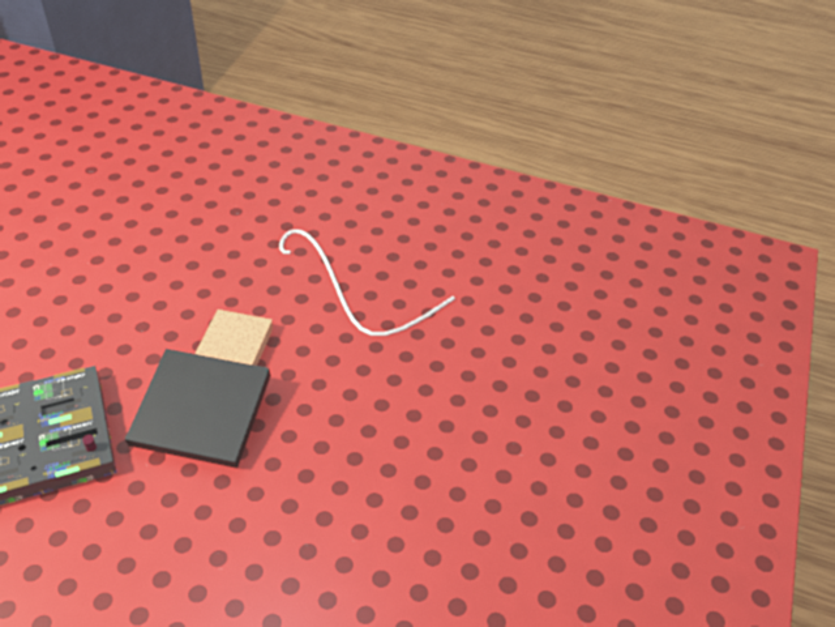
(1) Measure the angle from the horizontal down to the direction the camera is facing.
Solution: about 47°
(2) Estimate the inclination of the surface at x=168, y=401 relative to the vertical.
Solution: about 81°
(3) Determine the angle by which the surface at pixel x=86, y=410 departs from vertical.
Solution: about 90°
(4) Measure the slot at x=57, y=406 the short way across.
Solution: about 0.6 in
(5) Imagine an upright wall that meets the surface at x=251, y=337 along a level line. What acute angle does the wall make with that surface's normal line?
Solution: about 0°
